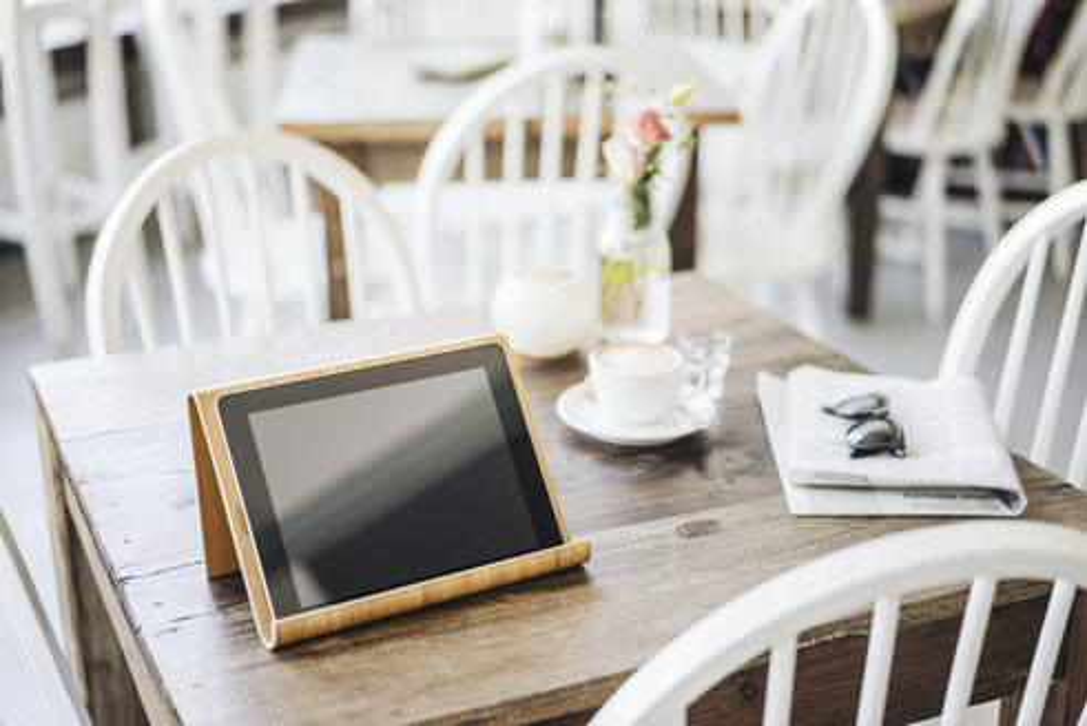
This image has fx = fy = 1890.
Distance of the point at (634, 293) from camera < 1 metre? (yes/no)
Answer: No.
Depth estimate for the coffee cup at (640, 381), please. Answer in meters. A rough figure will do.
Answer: I'd say 1.7 metres.
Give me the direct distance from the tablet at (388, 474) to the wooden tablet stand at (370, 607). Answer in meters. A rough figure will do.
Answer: I'd say 0.1 metres.
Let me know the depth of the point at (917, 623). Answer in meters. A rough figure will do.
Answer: Roughly 1.5 metres from the viewpoint.
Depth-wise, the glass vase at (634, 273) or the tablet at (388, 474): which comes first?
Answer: Pretty sure it's the tablet.
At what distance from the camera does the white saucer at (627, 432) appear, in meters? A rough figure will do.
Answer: Close to 1.7 metres.
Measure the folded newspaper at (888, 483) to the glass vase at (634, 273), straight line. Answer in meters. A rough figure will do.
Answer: Around 0.4 metres, point to point.
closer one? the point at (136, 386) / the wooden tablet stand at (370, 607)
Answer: The wooden tablet stand at (370, 607), by the look of it.
